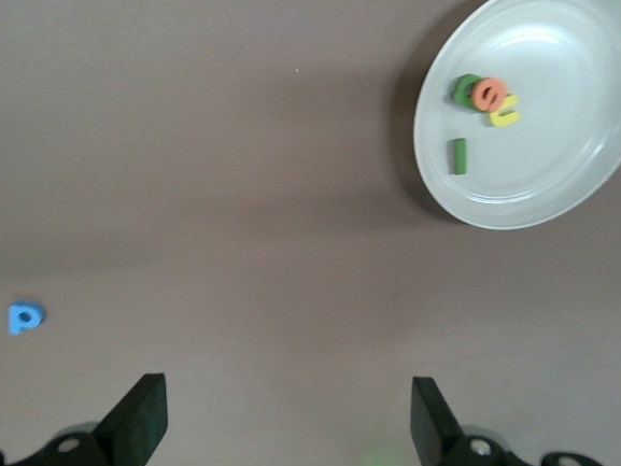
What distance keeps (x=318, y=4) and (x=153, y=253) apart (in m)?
0.245

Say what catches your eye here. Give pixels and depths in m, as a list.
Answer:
- beige plate [576, 136]: 0.359 m

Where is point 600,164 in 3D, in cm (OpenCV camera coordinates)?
(25.8, -6.1, 36.2)

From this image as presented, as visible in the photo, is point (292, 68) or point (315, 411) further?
point (315, 411)

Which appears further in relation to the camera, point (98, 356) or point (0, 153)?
point (98, 356)

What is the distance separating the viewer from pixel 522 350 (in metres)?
0.478

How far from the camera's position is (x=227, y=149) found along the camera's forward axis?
33.8 cm

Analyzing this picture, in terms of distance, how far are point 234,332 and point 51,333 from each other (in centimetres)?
17.2

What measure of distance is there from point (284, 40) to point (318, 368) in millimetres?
329

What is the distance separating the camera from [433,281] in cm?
42.0

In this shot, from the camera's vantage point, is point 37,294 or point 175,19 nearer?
point 175,19

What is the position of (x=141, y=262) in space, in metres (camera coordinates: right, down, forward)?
(-0.151, 0.026, 0.376)

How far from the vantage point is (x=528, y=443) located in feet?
1.837

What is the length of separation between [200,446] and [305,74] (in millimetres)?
432

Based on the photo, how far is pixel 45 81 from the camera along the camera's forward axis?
30.3 cm

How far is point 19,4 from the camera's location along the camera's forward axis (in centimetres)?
28.2

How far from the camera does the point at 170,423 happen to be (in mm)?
472

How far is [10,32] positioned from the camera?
28.8 cm
